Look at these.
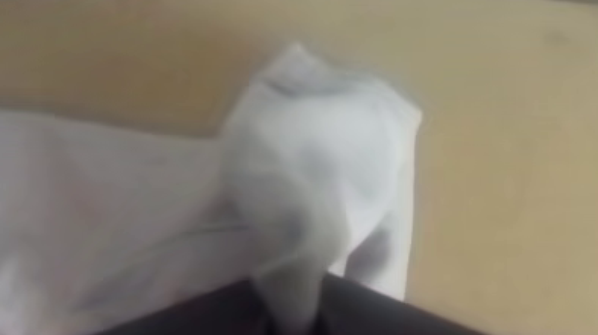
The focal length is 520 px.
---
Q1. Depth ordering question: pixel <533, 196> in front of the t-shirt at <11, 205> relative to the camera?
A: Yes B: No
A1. A

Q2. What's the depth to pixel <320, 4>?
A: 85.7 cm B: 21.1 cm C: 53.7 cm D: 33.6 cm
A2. D

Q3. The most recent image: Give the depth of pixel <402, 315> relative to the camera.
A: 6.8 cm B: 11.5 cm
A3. A

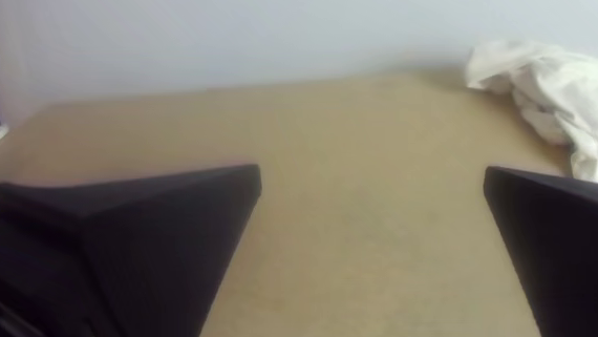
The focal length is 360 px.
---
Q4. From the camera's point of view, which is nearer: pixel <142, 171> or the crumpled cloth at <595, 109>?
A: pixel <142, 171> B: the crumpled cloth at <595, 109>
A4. B

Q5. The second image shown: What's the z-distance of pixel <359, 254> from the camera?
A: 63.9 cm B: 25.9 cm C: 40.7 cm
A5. B

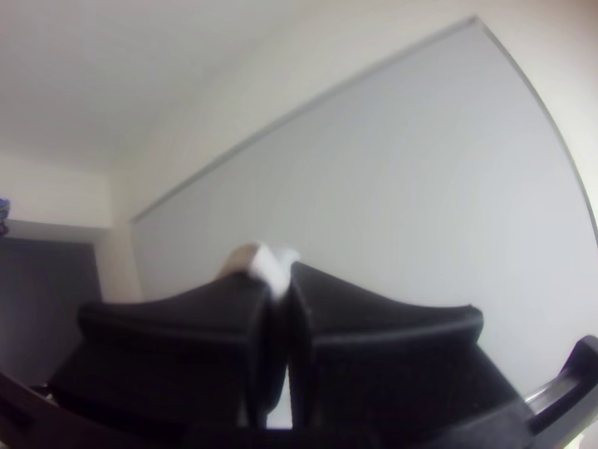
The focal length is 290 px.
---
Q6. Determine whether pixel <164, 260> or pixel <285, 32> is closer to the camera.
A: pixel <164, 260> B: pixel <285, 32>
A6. B

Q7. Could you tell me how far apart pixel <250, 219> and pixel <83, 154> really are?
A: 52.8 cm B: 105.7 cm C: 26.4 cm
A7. B

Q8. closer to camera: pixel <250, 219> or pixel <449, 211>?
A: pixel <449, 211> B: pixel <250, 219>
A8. A

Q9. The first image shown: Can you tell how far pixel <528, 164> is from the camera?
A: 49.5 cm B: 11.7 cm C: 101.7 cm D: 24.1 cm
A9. D

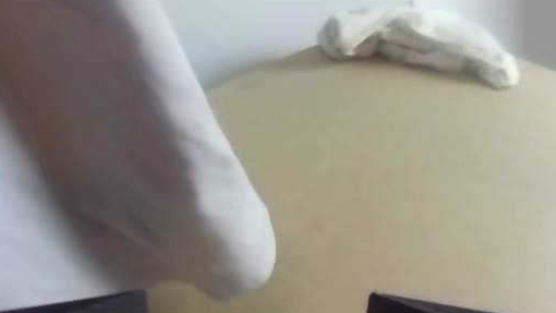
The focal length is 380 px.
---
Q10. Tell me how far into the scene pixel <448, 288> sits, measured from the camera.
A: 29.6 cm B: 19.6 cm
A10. B

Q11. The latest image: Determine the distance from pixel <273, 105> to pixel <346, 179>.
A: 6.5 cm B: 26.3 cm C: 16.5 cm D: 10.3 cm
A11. C

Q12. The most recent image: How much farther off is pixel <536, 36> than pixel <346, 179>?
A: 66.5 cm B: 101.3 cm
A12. B

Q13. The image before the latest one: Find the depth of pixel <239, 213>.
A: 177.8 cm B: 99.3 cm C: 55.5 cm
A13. B

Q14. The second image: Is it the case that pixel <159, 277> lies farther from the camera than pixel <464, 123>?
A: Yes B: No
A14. B

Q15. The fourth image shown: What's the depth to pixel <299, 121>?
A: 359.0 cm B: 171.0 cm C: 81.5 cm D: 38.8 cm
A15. D

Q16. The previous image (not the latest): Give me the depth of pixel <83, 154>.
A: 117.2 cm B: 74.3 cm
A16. A

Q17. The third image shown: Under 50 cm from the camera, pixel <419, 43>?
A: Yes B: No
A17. B

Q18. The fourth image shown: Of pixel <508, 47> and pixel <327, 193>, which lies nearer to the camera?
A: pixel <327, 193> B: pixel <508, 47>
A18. A

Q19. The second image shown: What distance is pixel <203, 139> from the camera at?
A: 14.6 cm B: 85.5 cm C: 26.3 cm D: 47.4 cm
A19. D

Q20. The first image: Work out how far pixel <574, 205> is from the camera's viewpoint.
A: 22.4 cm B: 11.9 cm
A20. A

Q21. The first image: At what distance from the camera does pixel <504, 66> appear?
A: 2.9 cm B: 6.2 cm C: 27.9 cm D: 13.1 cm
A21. C

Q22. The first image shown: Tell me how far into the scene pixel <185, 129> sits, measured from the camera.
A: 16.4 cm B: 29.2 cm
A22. B

